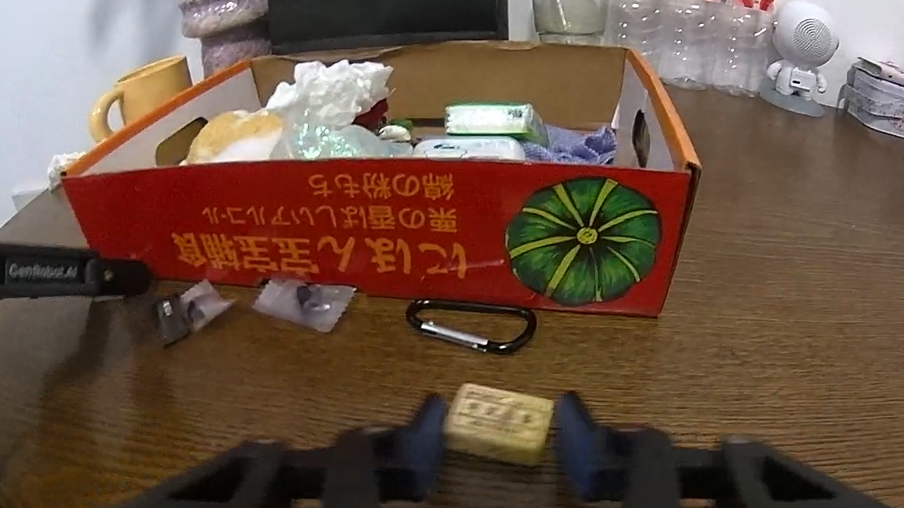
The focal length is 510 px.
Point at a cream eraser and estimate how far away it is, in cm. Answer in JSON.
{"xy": [492, 423], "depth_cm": 14.7}
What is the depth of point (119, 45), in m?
0.59
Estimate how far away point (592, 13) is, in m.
0.49
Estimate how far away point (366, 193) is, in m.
0.19
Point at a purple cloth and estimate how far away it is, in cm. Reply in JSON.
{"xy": [571, 146], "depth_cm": 28.4}
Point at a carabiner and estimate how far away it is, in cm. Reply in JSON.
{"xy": [431, 328], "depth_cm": 20.6}
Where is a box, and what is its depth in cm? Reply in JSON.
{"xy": [507, 233], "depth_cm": 19.4}
